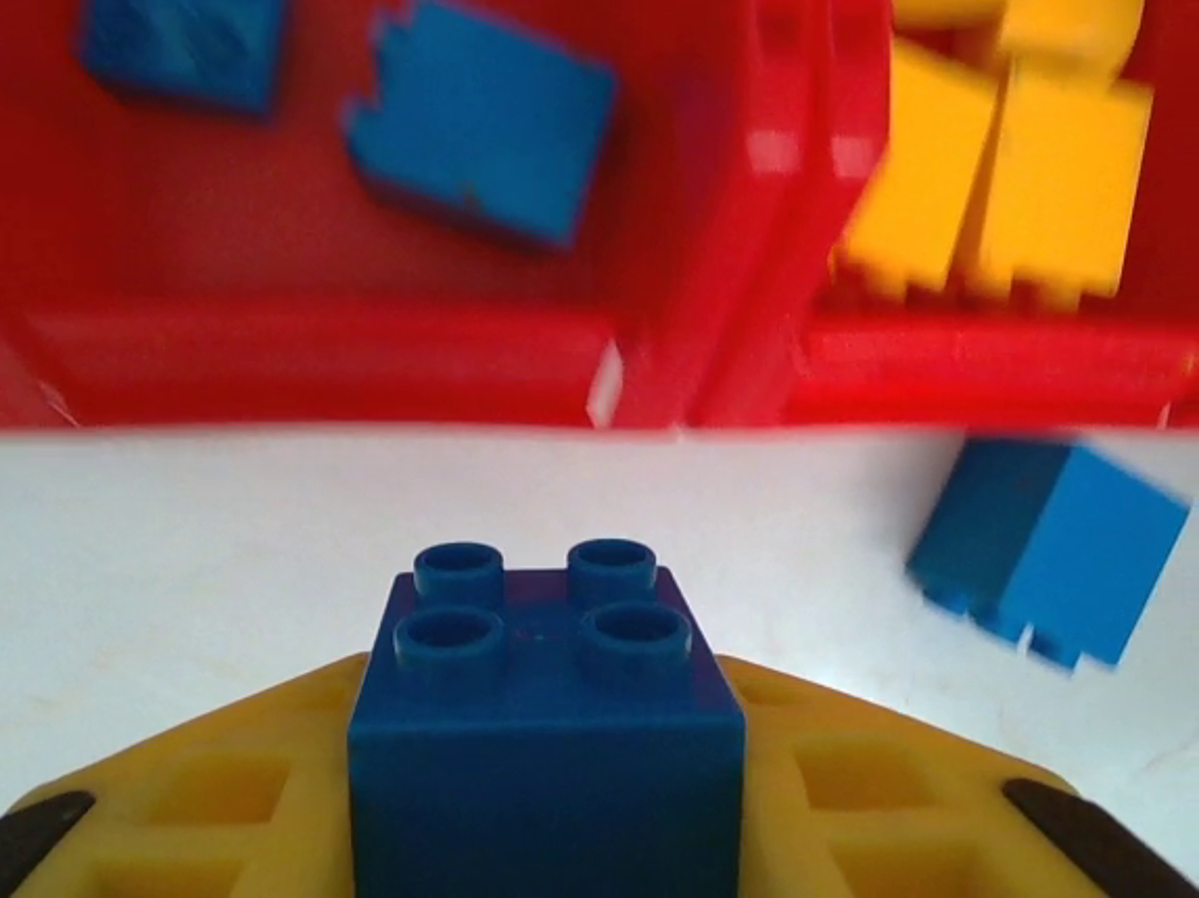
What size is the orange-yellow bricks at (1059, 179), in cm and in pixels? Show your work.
Physical size ≈ 4.3 cm
Edge pixels: (1039, 289), (1079, 74)
Apparent size = √((1079 - 1039)² + (289 - 74)²) = 219 px
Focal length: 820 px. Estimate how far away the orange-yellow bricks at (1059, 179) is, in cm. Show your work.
Distance = focal length · physical size / apparent size = 820 · 4.3 / 219 = 16.1 cm
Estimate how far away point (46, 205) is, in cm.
13.1
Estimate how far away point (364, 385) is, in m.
0.14
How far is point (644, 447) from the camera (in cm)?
18.3
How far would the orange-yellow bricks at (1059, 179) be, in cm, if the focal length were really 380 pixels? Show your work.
Distance = focal length · physical size / apparent size = 380 · 4.3 / 219 = 7.5 cm
